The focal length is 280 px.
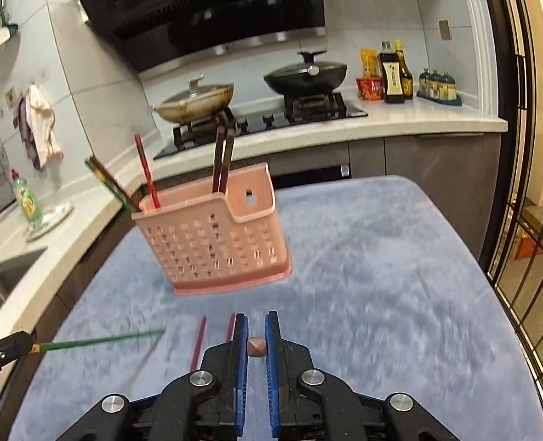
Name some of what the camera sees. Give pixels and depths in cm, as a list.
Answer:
- brown chopstick [256,347]: 10.9 cm

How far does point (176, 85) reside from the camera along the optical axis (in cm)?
125.4

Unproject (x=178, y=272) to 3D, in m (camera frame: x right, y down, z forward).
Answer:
(-0.135, 0.075, 0.394)

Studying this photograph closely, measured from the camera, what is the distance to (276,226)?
362 mm

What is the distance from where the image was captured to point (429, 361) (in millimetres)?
232

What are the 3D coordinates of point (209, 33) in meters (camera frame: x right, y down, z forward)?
(-0.255, -0.833, 1.041)

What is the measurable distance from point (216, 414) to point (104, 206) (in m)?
0.75

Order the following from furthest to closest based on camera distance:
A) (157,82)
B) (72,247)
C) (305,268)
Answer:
1. (157,82)
2. (72,247)
3. (305,268)

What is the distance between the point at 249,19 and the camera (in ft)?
3.29

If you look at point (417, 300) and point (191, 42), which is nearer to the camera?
point (417, 300)

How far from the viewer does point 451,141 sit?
807mm

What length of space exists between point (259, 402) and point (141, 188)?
0.83 meters

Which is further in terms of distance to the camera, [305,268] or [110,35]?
[110,35]

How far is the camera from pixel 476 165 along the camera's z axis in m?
0.85

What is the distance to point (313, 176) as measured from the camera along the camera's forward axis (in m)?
0.89

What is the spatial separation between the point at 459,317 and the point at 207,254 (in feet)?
1.08

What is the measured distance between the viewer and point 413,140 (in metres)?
0.82

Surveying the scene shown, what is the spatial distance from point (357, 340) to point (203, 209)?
23.2 centimetres
